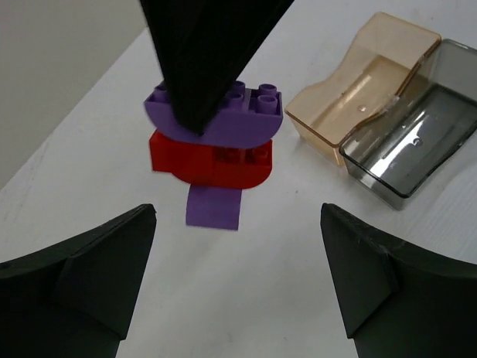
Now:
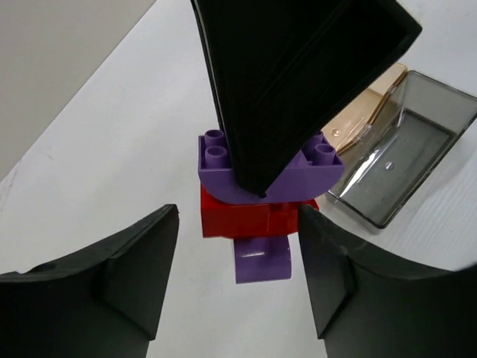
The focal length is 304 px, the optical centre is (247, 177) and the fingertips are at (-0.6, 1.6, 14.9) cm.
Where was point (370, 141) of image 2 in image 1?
[397, 116]
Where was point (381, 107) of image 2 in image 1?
[409, 80]
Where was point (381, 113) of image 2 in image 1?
[409, 86]
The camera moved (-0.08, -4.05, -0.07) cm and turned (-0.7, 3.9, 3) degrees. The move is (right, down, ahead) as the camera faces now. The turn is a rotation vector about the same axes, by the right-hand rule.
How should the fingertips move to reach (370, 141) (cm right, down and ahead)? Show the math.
Match in image 1: (397, 116)
Lens distortion: small
Without the rotation = (397, 116) rotated by (0.7, -3.9, -3) degrees = (369, 107)
Disparity in y = 107 - 141 = -34 px
Pixels from centre = 107 - 177 = -70 px
Depth = (focal length * move down - pixels from centre * move ahead) / disparity = (304 * (-4.05) - (-70) * (-0.07)) / (-34) = (-1231.2 - 4.9) / (-34) = -1236.1 / (-34) = 36.4 cm
Right of the camera ~ 14.9 cm
Down from the camera ~ -4.4 cm
From the fingertips = (right, down, depth) - fingertips = (14.9, -4.4, 36.4) - (-0.6, 1.6, 14.9) = (15.5, -6.0, 21.5) cm
Would the fingertips close on that exact spot? no
